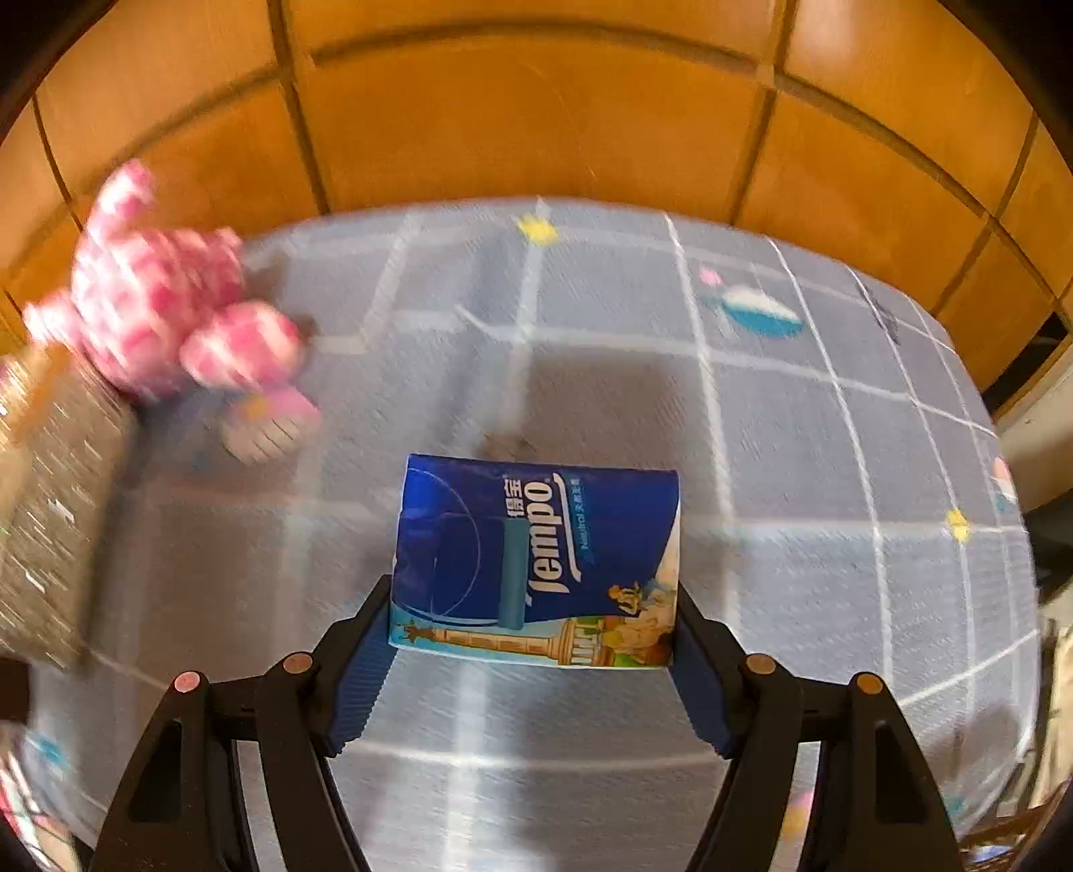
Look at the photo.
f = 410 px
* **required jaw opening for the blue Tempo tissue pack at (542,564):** 0.05 meters
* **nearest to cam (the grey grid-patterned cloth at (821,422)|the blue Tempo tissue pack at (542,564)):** The blue Tempo tissue pack
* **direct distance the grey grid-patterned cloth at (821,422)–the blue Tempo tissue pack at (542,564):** 0.23 meters
